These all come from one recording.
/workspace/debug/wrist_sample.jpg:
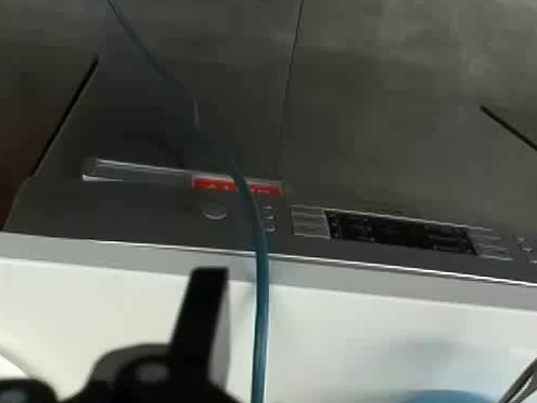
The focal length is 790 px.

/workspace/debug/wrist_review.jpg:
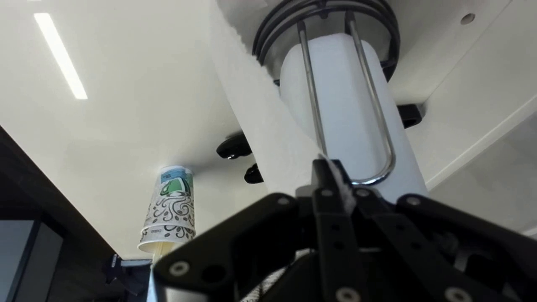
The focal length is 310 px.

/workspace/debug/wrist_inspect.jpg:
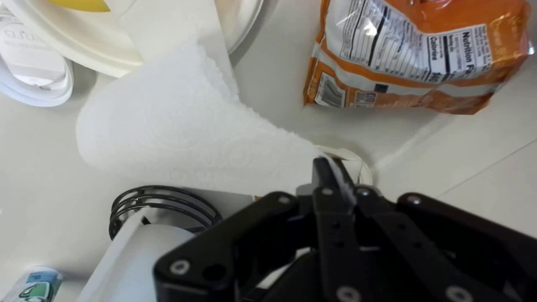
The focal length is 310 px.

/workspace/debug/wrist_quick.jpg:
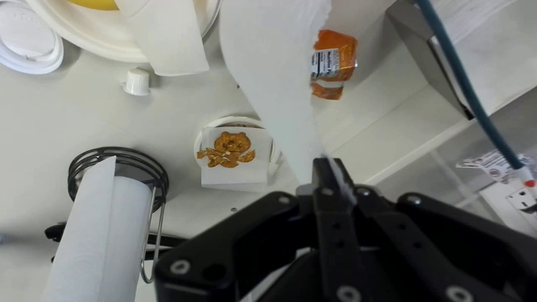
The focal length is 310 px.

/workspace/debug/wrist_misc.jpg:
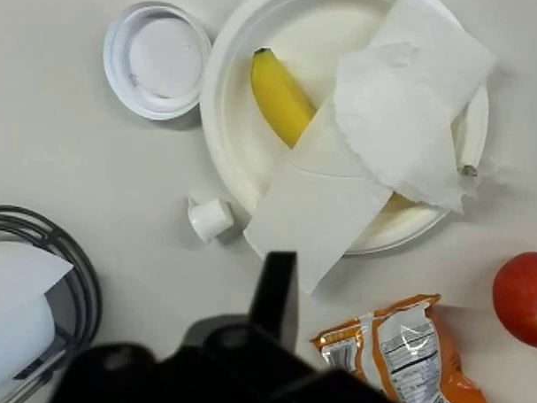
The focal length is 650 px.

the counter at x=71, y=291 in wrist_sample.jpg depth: 51.4 cm
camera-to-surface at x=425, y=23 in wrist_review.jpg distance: 33.7 cm
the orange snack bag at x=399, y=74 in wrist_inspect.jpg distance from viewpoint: 22.3 cm
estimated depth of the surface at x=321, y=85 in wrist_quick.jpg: 41.5 cm
